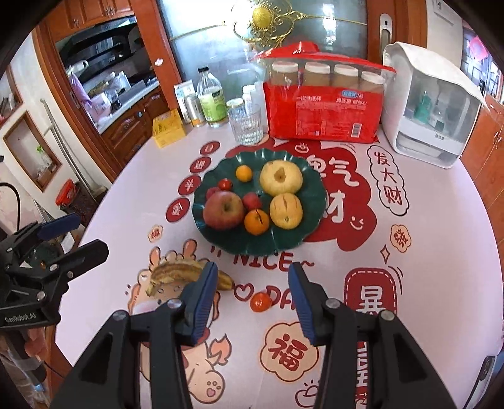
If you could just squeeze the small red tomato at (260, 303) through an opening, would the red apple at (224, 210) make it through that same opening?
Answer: no
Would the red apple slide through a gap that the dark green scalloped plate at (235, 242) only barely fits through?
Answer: yes
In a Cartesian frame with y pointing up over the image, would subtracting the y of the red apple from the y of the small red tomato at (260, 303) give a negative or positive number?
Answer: negative
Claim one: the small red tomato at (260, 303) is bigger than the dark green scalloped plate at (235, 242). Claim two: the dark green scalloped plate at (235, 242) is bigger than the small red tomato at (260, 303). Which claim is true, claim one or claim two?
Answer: claim two
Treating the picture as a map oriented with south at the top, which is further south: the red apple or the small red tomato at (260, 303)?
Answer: the red apple
